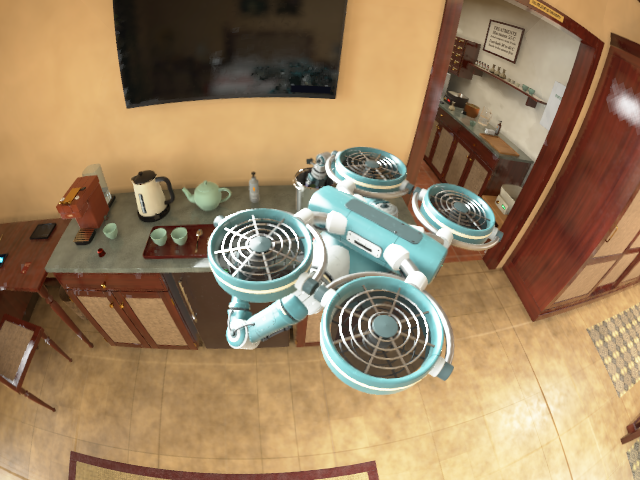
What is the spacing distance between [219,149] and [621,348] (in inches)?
158.36

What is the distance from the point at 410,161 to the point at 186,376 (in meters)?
1.893

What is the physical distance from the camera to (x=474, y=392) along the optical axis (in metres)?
1.716

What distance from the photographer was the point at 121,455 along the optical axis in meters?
1.198

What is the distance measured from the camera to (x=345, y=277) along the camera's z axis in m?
0.640

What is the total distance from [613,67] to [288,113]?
87.42 inches

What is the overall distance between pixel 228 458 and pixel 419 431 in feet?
3.733

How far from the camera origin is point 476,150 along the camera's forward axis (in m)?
2.737

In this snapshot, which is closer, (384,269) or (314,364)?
(384,269)

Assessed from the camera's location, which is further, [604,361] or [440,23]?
[604,361]

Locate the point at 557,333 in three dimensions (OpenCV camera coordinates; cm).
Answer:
(214.8, 84.6, 206.3)

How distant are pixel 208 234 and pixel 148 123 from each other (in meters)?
0.659

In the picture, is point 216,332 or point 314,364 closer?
point 216,332

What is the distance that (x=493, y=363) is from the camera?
187.7cm

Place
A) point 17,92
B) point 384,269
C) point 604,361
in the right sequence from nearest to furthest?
point 384,269, point 17,92, point 604,361

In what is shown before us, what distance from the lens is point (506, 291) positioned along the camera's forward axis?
2394mm

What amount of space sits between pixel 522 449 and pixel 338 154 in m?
2.179

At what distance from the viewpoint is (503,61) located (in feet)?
8.558

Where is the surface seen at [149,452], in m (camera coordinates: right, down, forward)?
(-0.991, 1.235, 1.261)

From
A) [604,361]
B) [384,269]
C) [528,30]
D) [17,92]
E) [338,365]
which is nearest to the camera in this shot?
[338,365]

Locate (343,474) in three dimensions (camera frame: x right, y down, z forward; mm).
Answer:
(130, 1301, 1330)

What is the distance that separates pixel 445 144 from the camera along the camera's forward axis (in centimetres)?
331.5

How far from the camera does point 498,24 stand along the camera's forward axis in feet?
8.155
